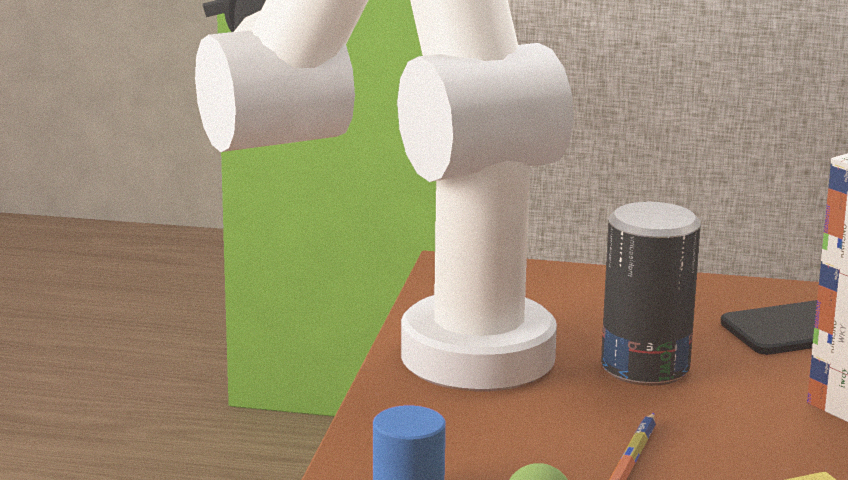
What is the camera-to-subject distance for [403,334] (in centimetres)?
130.6

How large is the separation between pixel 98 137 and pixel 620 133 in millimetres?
2267

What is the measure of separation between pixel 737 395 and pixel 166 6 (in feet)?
8.178

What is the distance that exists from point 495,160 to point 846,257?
25.0 centimetres

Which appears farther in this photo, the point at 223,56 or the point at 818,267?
the point at 818,267

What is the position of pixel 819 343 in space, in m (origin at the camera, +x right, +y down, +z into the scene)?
(0.278, 0.073, 1.244)

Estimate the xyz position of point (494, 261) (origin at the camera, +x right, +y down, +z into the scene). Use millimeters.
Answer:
(50, 15, 1266)

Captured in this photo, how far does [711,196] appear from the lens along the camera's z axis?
5.315 ft

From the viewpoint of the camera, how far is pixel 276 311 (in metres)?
2.862

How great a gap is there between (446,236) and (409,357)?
0.319 feet

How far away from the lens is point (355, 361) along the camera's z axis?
2.868 m

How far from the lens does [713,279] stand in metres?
1.486

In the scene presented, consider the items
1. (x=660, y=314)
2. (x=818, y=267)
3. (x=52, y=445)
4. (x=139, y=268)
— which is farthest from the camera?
(x=139, y=268)

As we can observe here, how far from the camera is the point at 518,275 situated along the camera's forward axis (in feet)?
4.205

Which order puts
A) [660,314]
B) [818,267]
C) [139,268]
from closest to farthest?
1. [660,314]
2. [818,267]
3. [139,268]

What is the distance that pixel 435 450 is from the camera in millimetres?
1098

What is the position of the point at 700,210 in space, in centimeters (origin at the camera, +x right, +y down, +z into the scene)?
(25.4, -2.7, 162.7)

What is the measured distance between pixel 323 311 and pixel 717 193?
4.302 ft

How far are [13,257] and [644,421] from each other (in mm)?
2547

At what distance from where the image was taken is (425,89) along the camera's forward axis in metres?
1.231

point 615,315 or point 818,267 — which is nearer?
point 615,315

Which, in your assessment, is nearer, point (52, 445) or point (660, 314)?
point (660, 314)

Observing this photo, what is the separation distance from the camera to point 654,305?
1263 millimetres
